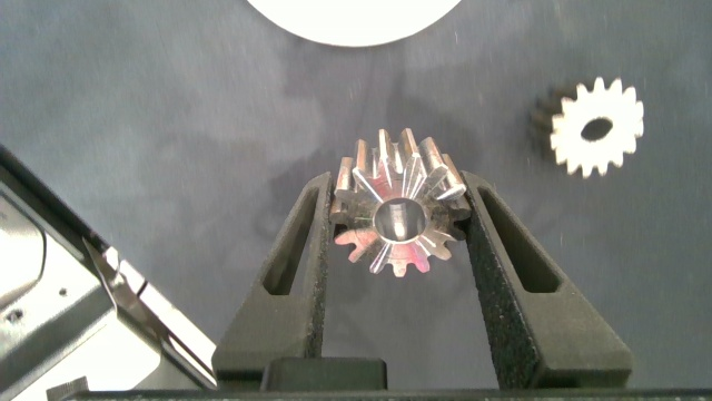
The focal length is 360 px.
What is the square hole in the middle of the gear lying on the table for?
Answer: The hole in the middle of that gear is round, not square, and is likely for a shaft.
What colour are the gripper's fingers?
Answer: Dark grey or black
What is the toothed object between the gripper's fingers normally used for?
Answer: Transmitting rotation in a machine
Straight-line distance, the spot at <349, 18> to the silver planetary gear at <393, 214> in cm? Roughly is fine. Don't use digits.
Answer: ten centimetres
